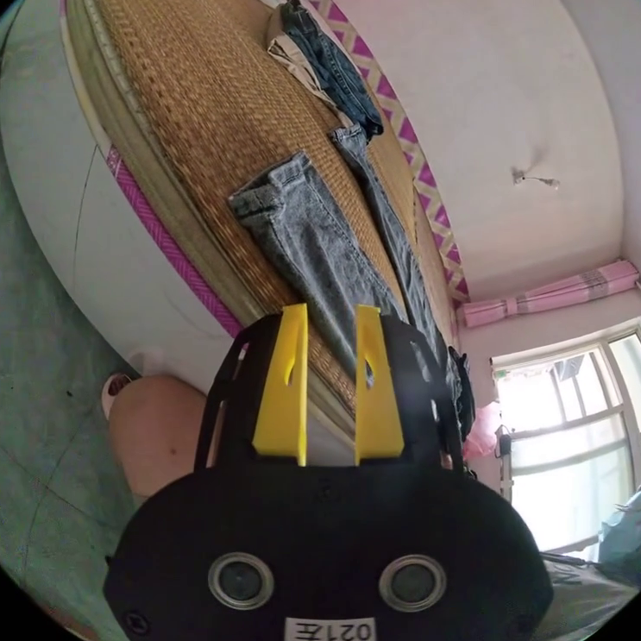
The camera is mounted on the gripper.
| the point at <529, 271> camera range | 2.28 m |
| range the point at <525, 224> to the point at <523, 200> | 0.29 m |
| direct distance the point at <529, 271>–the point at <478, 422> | 2.05 m |
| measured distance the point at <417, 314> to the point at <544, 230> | 2.73 m |
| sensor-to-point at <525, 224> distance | 1.95 m |
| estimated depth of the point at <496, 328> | 2.46 m |
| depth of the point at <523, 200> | 1.79 m |
